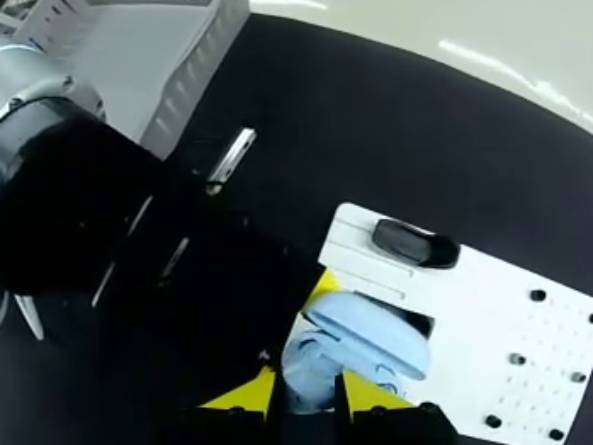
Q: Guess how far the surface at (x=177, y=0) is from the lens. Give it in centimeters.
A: roughly 39.3 centimeters
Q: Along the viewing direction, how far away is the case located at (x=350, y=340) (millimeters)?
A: roughly 123 millimeters
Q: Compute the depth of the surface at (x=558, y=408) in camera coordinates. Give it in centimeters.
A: roughly 23.9 centimeters
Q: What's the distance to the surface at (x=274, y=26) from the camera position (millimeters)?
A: roughly 370 millimeters
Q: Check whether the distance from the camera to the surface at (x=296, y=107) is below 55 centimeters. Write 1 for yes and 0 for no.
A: 1
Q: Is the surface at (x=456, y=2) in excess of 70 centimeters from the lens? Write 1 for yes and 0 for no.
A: 0
